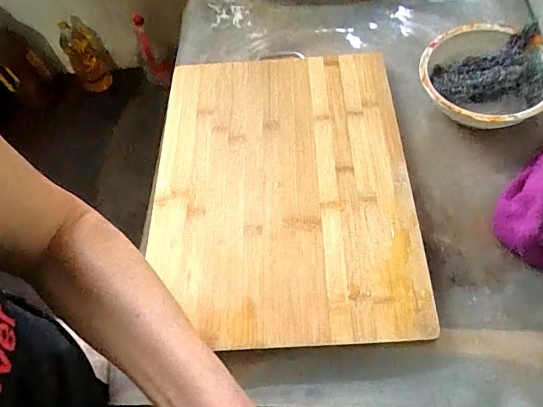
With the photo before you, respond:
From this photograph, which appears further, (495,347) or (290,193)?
(290,193)

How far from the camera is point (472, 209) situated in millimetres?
462

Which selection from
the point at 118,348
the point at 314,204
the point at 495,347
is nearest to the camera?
the point at 118,348

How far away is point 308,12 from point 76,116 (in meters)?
1.448

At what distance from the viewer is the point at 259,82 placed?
0.578 m

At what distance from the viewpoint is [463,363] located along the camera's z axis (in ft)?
1.288

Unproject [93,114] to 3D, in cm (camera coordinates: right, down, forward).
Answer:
(-72.4, -36.3, 183.5)

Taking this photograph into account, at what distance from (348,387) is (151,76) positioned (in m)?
1.548

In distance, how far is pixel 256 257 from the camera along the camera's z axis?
1.464ft

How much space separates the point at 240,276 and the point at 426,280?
0.180 meters

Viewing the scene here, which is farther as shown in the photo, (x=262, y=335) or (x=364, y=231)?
(x=364, y=231)

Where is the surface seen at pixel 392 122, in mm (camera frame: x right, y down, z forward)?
(148, -99, 528)

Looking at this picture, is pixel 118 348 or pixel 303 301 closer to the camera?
pixel 118 348

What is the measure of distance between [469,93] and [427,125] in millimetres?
62

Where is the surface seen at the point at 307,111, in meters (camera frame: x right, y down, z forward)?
(0.045, -0.114, 0.544)

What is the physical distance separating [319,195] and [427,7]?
0.418 metres

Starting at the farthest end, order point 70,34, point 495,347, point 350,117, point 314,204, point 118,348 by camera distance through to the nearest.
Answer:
point 70,34 > point 350,117 > point 314,204 > point 495,347 > point 118,348

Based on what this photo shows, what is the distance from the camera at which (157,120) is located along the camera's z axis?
179.7 cm

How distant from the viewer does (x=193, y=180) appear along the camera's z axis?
1.684 feet

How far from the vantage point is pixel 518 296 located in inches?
16.25

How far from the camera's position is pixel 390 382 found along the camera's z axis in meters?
0.393

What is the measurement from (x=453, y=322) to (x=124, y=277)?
0.303m

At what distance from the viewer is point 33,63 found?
172.7 centimetres
